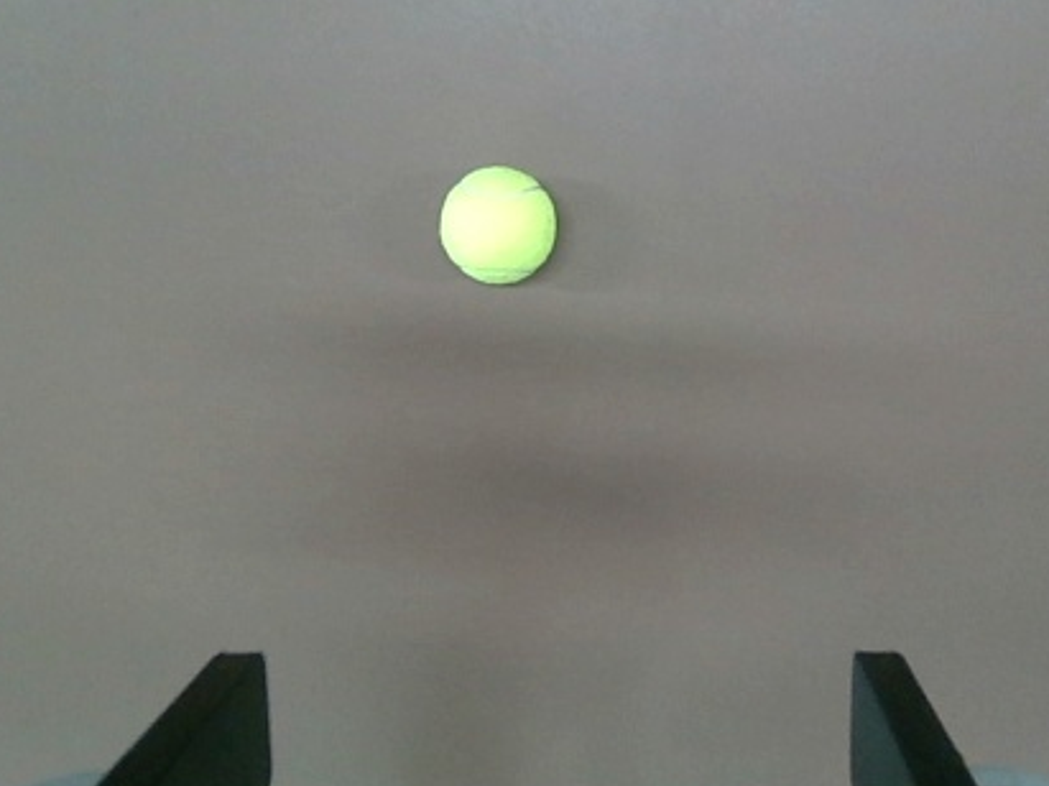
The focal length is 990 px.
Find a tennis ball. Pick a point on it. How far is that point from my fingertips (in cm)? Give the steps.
Where the fingertips would meet: pixel (563, 668), depth ≈ 16.4 cm
Tennis ball: pixel (496, 213), depth ≈ 54.5 cm
Forward = object depth - fingertip depth = 54.5 - 16.4 = 38.1 cm
Right of the fingertips ≈ -6.1 cm
Down from the fingertips ≈ -10.7 cm
Total distance = √(forward² + right² + down²) = √(38.1² + (-6.1)² + (-10.7)²) = 40.0 cm
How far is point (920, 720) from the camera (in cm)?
12.6
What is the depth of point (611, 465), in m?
0.627
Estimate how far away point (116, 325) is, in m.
0.612
